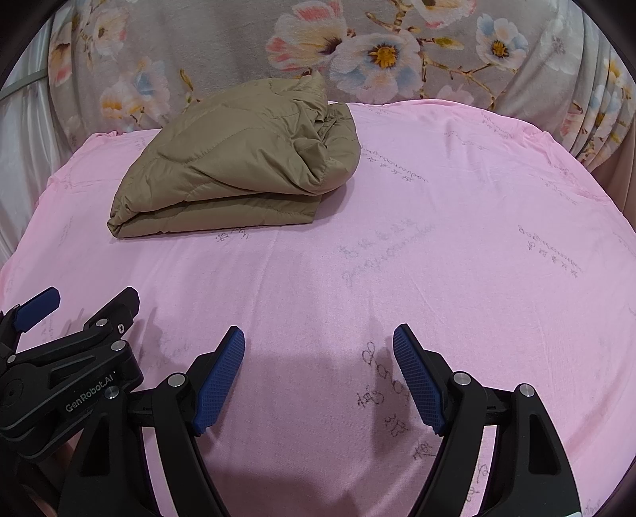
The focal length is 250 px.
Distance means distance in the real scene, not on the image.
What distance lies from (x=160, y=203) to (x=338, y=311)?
0.597 ft

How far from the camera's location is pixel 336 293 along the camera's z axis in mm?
154

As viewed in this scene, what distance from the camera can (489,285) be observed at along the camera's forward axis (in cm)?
15.0

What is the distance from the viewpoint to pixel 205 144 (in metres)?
0.18

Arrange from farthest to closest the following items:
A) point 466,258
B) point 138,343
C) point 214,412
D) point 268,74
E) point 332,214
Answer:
point 268,74 > point 332,214 > point 466,258 > point 138,343 > point 214,412

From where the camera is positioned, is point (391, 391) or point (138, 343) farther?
point (138, 343)

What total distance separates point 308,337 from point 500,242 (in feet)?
0.63

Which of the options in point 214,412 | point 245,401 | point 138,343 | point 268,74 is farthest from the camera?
point 268,74

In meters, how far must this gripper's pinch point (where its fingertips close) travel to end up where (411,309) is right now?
0.06

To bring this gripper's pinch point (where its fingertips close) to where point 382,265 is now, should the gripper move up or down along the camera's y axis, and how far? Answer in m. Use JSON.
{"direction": "up", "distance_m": 0.039}

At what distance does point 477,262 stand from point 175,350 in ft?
0.74

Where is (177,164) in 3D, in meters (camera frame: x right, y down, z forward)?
(-0.125, -0.092, 0.175)

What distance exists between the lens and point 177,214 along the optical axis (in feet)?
0.64

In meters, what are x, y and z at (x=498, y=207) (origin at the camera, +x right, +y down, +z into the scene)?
(0.208, -0.071, 0.224)

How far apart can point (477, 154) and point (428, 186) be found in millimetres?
192

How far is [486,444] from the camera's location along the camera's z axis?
3.12 inches

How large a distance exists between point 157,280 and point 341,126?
0.24 m

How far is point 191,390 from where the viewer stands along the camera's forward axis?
0.07 meters

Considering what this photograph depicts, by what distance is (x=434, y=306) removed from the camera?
0.465 ft

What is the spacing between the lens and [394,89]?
460 mm

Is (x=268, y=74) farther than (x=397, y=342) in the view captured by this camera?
Yes

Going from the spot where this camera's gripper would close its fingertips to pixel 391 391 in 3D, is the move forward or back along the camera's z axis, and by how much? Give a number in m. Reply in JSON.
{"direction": "back", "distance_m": 0.021}

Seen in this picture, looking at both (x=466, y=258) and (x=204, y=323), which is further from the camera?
(x=466, y=258)

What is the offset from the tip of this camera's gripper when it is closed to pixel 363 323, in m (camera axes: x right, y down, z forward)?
(0.024, -0.005, 0.008)

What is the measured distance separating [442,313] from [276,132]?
0.19 meters

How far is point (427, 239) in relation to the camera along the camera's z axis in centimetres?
18.7

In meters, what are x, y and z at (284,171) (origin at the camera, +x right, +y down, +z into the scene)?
(-0.026, -0.072, 0.171)
